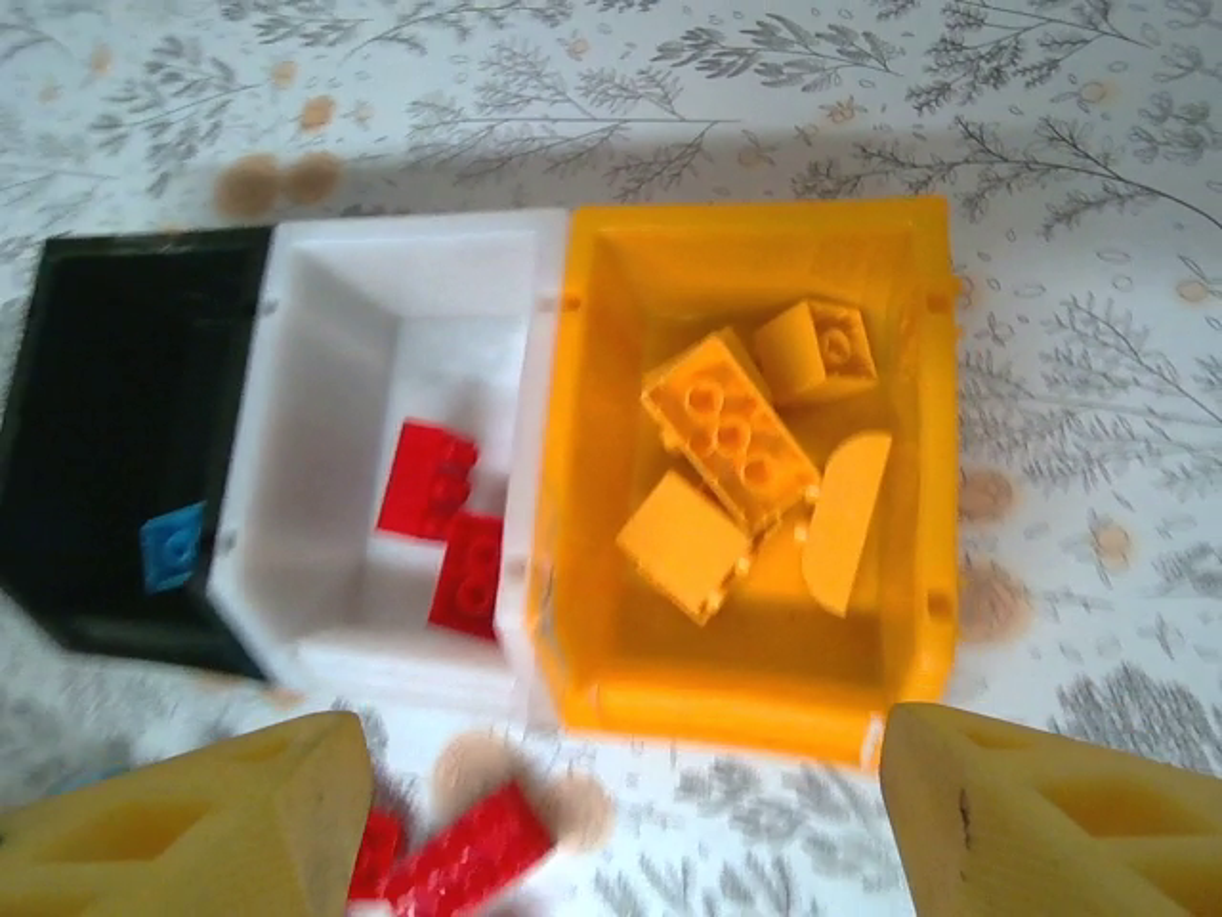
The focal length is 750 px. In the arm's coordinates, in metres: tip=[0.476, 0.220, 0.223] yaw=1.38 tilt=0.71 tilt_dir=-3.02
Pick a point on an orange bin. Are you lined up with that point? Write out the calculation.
Orange bin: pixel (783, 677)
Going straight down, the gripper lands at: (753, 672)
Gap right in the picture ≈ 0.011 m
Gap up in the picture ≈ -0.002 m
Picture right, in the arm's axes = (cos(yaw), sin(yaw)) = (cos(1.38), sin(1.38)) = (0.190, 0.982)
Picture up, in the arm's axes = (-sin(yaw), cos(yaw)) = (-0.982, 0.190)
Move = gap right × picture right + gap up × picture up = 0.011 × (0.190, 0.982) + (-0.002) × (-0.982, 0.190) = (0.004, 0.010) m
Goal = tip + move = (0.476, 0.220) + (0.004, 0.010) = (0.480, 0.230) m
Length of the move = √(0.004² + 0.010²) = 0.011 m
Lined up (within 0.02 m)? 0.011 < 0.02, so yes
